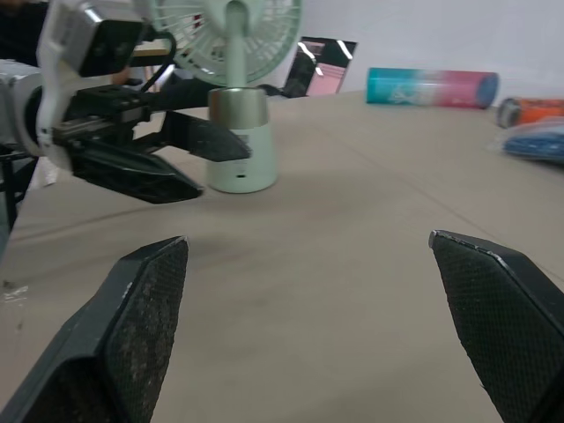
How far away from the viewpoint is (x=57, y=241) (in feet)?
0.980

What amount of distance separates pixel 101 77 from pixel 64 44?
0.031m

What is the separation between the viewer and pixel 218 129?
0.267m

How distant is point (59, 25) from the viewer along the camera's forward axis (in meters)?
0.192

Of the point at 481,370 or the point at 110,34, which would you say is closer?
the point at 481,370

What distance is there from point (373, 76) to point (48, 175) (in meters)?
0.561

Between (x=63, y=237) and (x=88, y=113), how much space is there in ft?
0.454

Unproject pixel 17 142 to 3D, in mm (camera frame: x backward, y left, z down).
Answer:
(-247, 191, -53)

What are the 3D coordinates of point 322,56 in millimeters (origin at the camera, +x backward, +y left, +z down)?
(-1026, -126, -477)

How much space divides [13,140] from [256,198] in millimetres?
205

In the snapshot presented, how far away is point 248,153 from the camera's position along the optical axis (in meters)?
0.263

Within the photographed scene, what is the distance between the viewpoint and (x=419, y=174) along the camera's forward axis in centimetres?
40.5

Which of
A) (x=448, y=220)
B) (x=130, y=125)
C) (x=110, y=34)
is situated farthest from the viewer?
(x=448, y=220)

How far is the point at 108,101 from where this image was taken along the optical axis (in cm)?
21.6

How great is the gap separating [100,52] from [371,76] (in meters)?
0.561

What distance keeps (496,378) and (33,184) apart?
1.516 ft

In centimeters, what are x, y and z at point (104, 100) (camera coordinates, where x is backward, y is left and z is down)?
(-21.6, 11.2, -7.3)

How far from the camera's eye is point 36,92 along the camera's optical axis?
0.233 metres

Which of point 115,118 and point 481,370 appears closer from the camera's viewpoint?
point 481,370

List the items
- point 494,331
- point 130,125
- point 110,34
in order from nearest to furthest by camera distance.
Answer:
point 494,331 → point 110,34 → point 130,125

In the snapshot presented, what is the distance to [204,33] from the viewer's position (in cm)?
32.8

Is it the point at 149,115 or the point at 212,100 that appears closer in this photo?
the point at 149,115

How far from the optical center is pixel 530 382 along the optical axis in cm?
6.2
